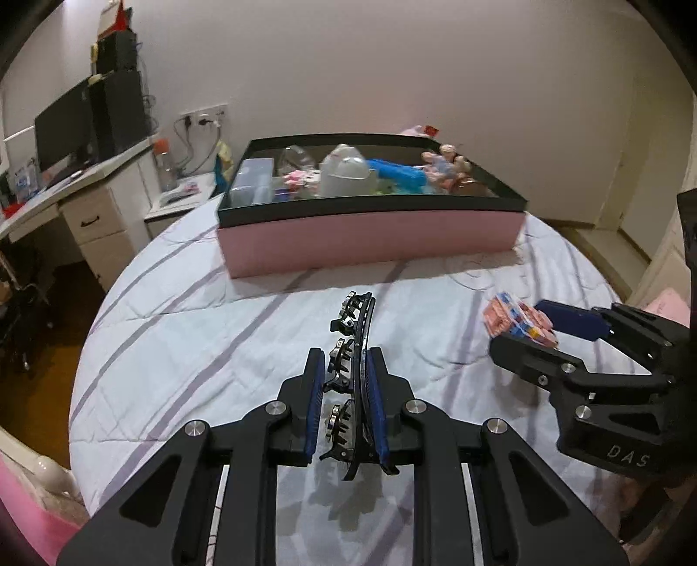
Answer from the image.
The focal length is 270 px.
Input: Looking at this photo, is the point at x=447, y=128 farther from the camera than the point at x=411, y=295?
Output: Yes
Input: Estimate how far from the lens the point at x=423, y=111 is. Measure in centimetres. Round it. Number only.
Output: 114
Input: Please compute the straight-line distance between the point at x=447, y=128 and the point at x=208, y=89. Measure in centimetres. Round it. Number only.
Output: 125
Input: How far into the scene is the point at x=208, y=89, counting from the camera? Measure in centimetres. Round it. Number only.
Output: 87
